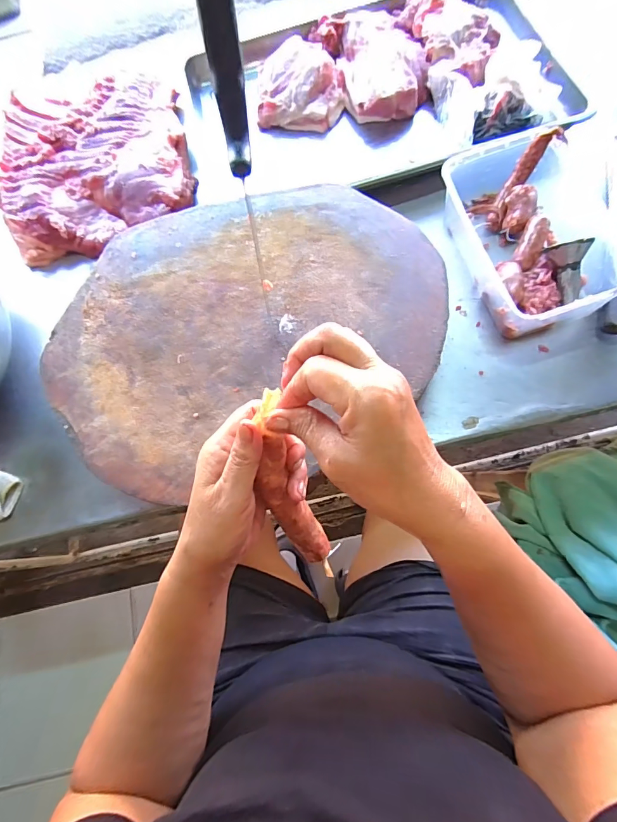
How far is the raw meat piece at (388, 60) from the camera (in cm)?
64.5
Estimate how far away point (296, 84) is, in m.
0.620
